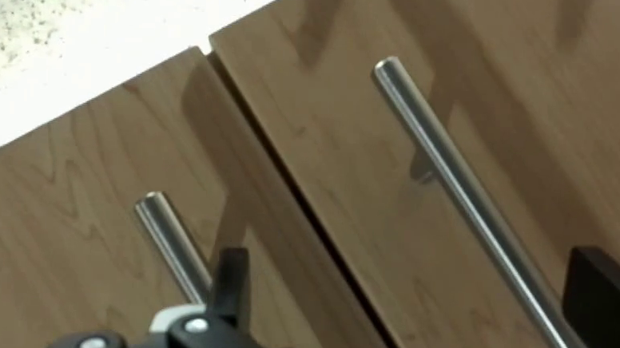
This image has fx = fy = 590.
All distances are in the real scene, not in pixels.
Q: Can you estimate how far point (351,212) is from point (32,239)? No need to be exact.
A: 116 mm
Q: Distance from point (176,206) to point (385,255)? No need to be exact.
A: 79 mm
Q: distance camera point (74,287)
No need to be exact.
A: 206 mm
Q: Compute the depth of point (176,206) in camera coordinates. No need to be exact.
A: 214 mm
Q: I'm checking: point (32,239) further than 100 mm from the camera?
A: yes
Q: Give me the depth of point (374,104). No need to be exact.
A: 227 mm
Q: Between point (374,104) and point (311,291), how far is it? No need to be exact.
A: 75 mm
